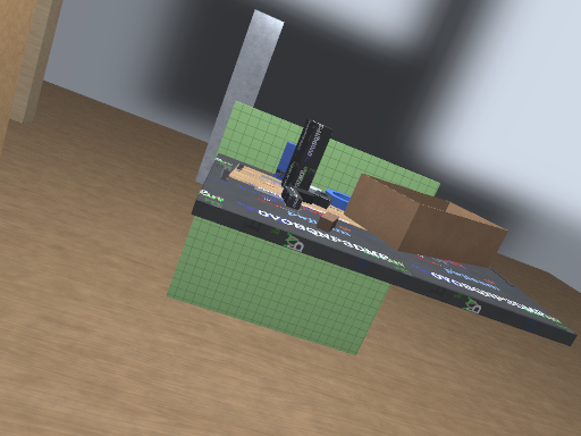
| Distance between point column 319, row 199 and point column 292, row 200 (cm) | 15 cm |
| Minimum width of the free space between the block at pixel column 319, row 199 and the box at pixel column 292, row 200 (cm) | 6 cm |
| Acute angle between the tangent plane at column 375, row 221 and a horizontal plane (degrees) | 90 deg |
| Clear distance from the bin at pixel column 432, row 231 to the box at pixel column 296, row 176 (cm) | 10 cm |
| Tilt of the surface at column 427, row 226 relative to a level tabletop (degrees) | 90 deg |
